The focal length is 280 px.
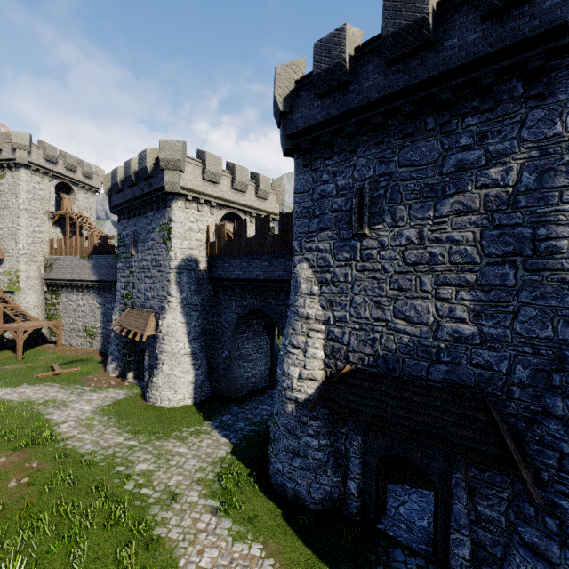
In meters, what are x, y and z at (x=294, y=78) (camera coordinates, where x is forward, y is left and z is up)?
(11.56, -0.42, 8.36)

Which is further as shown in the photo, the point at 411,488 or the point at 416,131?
the point at 411,488

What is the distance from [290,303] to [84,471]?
448 inches

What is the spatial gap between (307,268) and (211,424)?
1114 cm

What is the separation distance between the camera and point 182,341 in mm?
18906

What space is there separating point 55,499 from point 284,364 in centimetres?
983

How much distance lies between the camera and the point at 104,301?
29.6 metres

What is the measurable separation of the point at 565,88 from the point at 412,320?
6782 mm

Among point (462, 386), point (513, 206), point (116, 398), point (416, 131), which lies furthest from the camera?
point (116, 398)

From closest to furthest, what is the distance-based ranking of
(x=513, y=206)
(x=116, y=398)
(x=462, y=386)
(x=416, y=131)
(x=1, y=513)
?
(x=513, y=206), (x=462, y=386), (x=416, y=131), (x=1, y=513), (x=116, y=398)

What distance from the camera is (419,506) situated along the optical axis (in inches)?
421

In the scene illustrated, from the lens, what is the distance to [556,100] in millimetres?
6914

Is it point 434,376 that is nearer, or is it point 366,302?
point 434,376

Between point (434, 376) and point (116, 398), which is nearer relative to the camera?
point (434, 376)

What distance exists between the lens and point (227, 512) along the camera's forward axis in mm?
10227

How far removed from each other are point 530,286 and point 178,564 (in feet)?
40.8

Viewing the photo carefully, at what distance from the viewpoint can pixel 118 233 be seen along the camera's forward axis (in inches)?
976

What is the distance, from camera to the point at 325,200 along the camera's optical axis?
11.1m

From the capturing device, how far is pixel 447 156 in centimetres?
841

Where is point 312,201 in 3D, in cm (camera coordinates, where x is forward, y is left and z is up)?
(1155, -114, 337)

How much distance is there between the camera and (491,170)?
305 inches

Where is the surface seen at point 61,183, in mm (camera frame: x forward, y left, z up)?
(36500, 28573, 12946)

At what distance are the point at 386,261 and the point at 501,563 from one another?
28.7 feet
